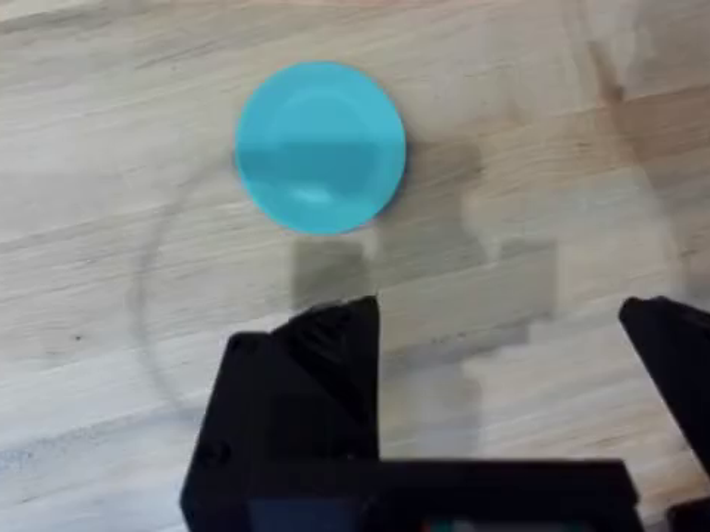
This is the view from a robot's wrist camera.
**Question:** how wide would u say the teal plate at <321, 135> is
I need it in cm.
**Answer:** 11.6 cm.

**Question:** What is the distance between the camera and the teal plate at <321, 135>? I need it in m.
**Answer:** 0.370 m.

